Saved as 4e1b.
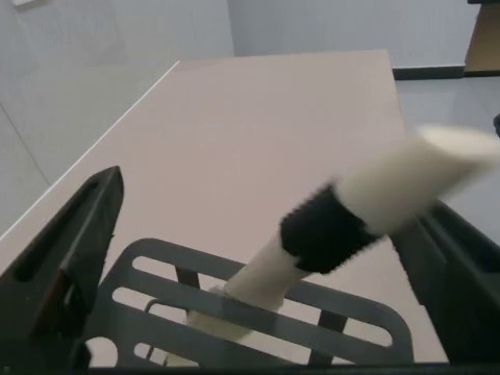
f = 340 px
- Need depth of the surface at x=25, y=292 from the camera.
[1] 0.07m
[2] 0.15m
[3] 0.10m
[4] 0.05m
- 1
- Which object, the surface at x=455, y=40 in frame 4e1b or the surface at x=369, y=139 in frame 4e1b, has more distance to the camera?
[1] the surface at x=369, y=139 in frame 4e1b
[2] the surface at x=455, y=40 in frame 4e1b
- 2
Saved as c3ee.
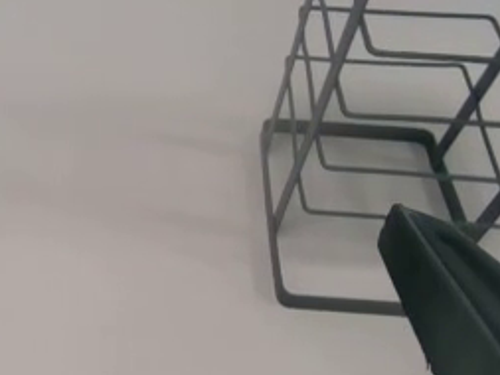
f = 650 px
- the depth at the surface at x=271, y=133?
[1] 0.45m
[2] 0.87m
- 1
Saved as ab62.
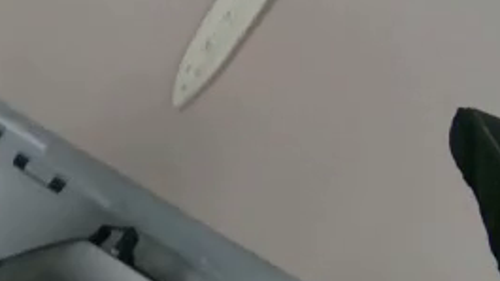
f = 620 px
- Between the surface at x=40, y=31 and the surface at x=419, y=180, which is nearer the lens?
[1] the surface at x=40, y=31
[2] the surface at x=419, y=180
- 2
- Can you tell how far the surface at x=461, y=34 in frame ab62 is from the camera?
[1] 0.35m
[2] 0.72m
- 1
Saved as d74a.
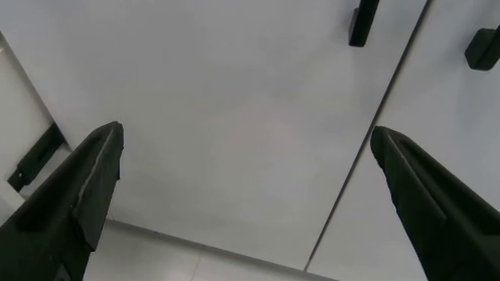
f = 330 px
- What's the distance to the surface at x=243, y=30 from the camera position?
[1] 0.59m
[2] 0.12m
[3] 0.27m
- 3
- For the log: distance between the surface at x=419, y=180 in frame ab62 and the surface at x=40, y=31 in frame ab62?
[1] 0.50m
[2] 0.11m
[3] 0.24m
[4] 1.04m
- 3
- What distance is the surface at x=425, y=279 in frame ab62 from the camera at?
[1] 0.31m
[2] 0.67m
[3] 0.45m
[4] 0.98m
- 1
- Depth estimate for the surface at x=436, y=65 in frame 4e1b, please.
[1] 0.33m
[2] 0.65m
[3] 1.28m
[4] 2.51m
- 4
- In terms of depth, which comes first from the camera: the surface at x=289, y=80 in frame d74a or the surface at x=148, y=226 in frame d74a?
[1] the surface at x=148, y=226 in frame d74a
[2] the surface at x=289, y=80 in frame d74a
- 2
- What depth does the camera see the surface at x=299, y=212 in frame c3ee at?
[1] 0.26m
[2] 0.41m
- 2
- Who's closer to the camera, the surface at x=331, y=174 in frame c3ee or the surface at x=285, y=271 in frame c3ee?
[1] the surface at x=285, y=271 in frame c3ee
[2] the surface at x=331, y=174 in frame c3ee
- 1
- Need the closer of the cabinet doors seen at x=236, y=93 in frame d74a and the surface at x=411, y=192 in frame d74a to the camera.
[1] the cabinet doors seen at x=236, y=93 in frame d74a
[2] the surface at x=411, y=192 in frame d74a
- 2
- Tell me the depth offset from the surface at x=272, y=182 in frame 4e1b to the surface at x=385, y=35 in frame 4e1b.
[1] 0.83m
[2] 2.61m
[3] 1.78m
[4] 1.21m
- 3
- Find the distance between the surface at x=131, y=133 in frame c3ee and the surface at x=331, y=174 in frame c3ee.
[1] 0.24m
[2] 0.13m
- 2
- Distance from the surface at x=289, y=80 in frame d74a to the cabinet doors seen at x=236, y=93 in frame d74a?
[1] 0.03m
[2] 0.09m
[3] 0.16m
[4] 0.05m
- 4
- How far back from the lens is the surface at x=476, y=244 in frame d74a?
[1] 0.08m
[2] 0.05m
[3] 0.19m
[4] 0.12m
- 1
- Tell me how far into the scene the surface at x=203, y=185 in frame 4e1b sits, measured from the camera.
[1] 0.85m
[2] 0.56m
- 2
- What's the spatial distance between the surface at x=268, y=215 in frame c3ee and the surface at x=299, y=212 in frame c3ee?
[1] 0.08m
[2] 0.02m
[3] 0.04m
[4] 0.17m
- 2
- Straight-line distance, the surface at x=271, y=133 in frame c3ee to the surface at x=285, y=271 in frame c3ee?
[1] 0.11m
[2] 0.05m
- 1
